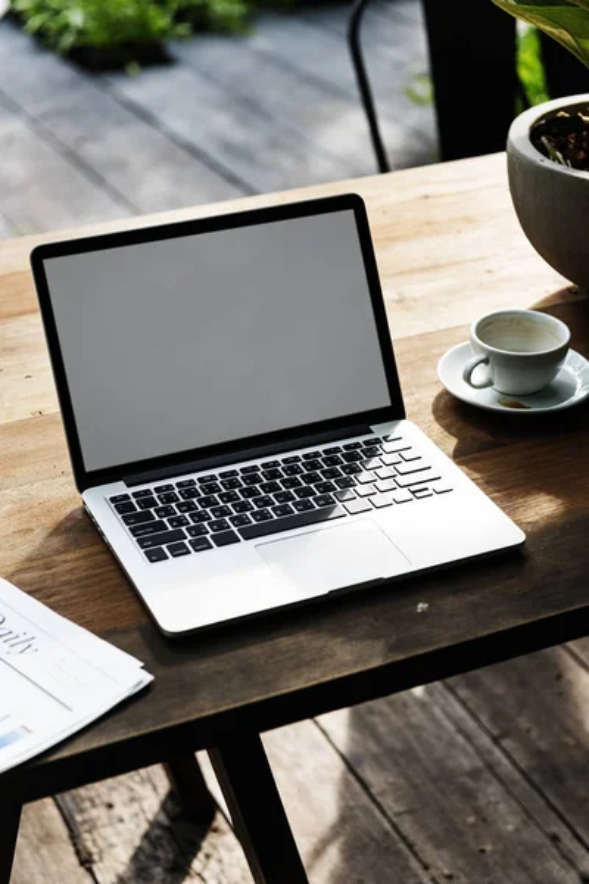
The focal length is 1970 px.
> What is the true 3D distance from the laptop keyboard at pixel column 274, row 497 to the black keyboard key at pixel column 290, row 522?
around 0.04 m
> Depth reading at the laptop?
around 1.68 m
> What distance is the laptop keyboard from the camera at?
around 1.62 m
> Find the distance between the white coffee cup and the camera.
around 1.80 m
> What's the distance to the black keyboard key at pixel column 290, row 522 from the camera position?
around 1.59 m
